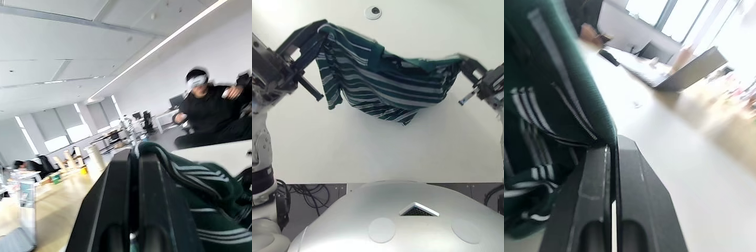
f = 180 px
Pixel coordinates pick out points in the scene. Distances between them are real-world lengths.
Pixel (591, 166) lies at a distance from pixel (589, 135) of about 27 mm.
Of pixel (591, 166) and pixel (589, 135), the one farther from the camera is pixel (589, 135).
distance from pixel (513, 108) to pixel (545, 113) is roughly 29 mm
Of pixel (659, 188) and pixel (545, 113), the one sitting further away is pixel (545, 113).
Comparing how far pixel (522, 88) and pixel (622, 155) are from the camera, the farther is pixel (522, 88).
